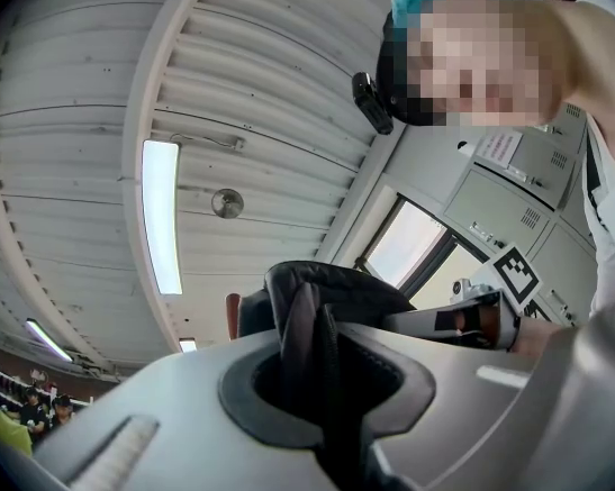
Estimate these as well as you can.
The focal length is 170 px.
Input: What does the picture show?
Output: A tilted, wide-angle indoor view past a grey device holding something black, with a person whose face is blurred, grey lockers and a white ribbed ceiling with lights.
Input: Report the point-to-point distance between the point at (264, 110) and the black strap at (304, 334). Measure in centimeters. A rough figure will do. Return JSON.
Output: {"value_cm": 144}
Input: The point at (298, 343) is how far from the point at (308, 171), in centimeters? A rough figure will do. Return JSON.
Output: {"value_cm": 160}
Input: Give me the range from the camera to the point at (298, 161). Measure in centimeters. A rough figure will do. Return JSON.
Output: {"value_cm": 140}
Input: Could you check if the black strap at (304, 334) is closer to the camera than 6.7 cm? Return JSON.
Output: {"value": false}
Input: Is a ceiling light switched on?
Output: Yes, it's lit.
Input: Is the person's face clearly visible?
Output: No, the face is pixelated.
